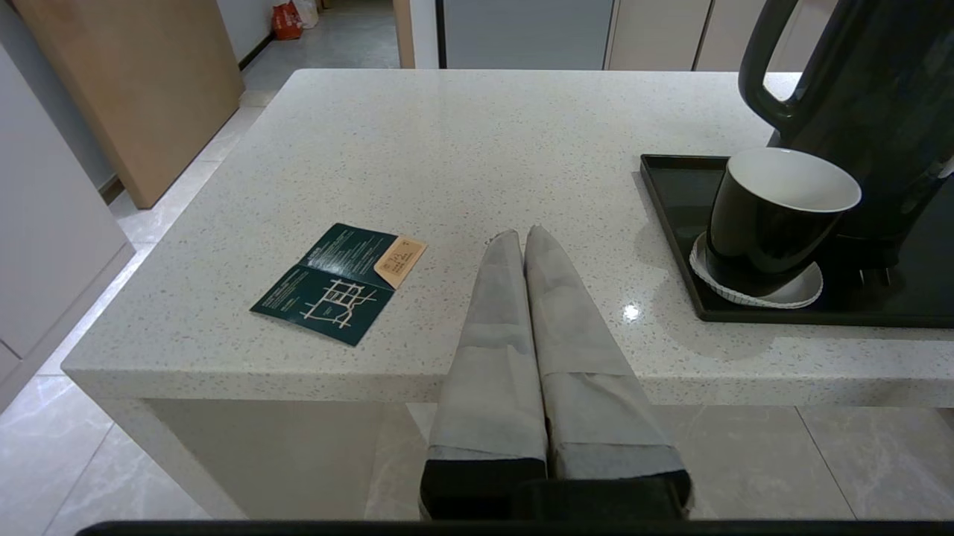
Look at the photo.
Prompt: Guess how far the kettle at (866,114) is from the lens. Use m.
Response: 0.380 m

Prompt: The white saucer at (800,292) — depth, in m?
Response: 0.384 m

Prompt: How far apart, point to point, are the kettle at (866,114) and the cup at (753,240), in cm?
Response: 15.0 cm

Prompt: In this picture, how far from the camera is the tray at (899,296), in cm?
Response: 39.7 cm

